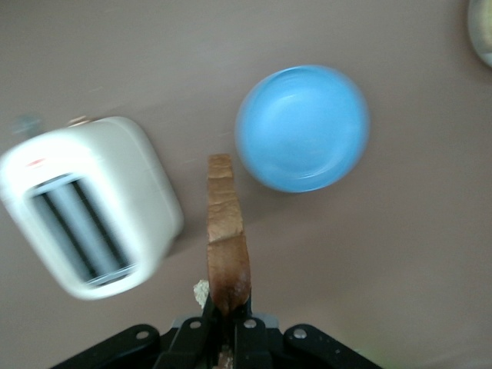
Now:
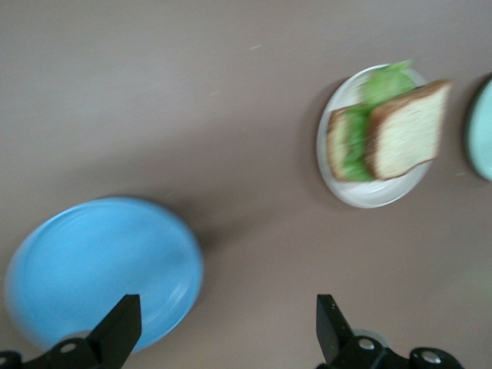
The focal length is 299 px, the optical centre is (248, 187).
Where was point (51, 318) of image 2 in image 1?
[255, 160]
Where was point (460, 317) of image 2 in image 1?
out of view
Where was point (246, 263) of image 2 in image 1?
[396, 131]
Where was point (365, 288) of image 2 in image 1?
out of view
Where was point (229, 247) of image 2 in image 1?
[383, 116]
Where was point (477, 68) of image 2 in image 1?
out of view
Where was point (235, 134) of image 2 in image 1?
[393, 12]
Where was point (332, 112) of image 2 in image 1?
out of view
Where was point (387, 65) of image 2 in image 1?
out of view
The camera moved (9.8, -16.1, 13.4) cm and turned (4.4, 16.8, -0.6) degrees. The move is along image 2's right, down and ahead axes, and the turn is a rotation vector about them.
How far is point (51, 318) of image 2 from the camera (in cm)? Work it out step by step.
Match in image 1: (255, 160)
Lens distortion: small
Without the rotation = (255, 160) rotated by (-4.4, -16.8, 0.6) degrees = (166, 182)
Shift in y = 182 - 318 = -136 px
Pixels from centre = 182 - 187 = -5 px
Depth = (focal length * move down - pixels from centre * move ahead) / shift = (299 * (-16.1) - (-5) * 13.4) / (-136) = (-4813.9 - (-67)) / (-136) = -4746.9 / (-136) = 34.9 cm
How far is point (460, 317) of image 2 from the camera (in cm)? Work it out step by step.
Match in image 1: out of view, so can't triangulate
Depth ≈ 59.8 cm
